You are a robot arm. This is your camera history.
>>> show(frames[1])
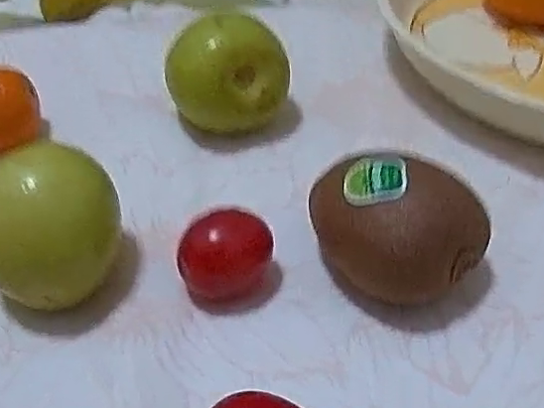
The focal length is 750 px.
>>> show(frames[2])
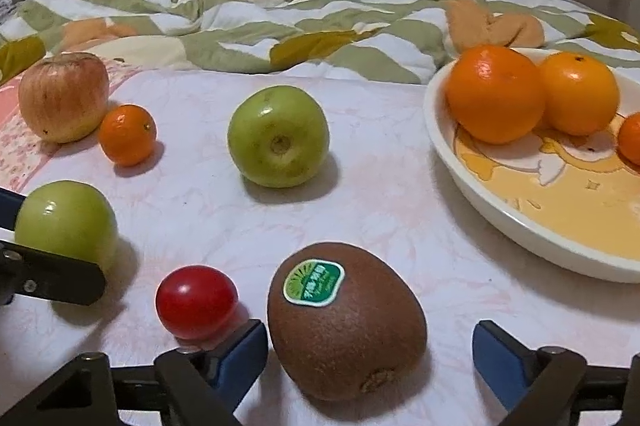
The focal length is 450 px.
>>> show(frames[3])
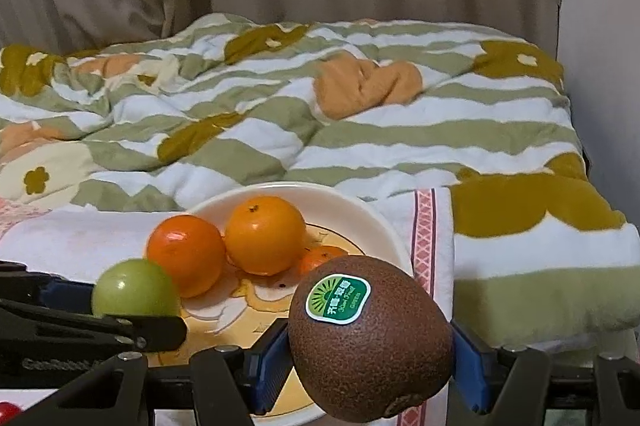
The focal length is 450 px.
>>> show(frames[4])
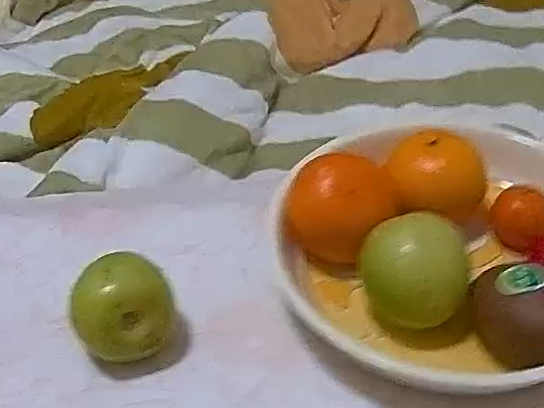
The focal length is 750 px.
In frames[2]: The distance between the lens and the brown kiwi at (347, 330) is 133 millimeters.
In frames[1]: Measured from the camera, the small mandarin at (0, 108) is 299 millimeters away.
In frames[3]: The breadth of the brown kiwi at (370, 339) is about 45 millimeters.
